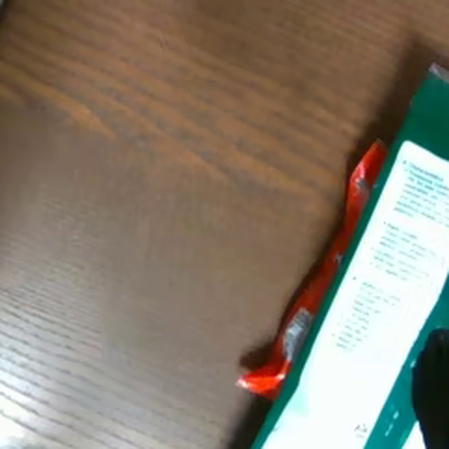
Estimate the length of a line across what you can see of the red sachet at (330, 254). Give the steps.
Physical span: about 16.0 cm
Edges: (255, 392), (387, 152)
Span in pixels = sqrt((387 - 255)^2 + (392 - 152)^2) = 274 px
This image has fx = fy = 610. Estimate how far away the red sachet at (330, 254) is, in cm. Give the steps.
Depth = focal length * physical span / span in pixels = 610 * 16.0 / 274 = 35.6 cm
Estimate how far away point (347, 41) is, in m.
0.381
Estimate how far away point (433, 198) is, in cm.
32.6
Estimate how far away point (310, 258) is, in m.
0.372
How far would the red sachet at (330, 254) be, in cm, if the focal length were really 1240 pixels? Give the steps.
Depth = focal length * physical span / span in pixels = 1240 * 16.0 / 274 = 72.4 cm
